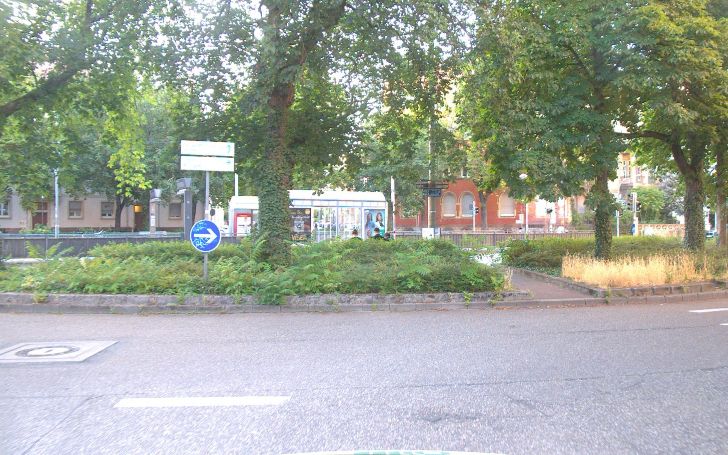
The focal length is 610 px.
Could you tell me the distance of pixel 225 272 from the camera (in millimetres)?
13404

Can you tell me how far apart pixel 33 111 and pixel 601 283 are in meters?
13.7

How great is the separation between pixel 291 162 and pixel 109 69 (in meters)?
5.09

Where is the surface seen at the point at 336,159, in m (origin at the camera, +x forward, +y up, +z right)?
(14.72, 1.48, -0.81)

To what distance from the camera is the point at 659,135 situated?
64.2 feet

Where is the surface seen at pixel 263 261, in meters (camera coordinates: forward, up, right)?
(13.40, -0.78, -2.34)

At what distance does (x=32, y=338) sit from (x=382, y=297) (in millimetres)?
5842

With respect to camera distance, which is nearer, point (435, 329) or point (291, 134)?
point (435, 329)

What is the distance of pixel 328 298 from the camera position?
37.6 ft

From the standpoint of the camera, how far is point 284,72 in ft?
36.2

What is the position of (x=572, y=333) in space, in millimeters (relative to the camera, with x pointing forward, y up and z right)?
(8503, -1447, 2811)

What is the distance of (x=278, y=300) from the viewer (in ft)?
36.9

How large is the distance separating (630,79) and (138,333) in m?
10.9

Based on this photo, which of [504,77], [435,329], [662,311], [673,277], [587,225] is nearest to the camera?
[435,329]

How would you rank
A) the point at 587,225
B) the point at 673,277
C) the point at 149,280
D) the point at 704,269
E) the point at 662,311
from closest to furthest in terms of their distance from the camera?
the point at 662,311 → the point at 149,280 → the point at 673,277 → the point at 704,269 → the point at 587,225

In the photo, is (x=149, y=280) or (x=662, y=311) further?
(x=149, y=280)

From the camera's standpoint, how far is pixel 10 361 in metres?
6.92

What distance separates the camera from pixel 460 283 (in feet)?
39.8

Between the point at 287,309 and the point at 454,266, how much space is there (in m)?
3.50

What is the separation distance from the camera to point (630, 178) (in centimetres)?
6772

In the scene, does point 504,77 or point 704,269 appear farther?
point 704,269

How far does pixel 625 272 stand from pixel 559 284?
1690mm

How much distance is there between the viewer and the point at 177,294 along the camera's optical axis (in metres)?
11.4
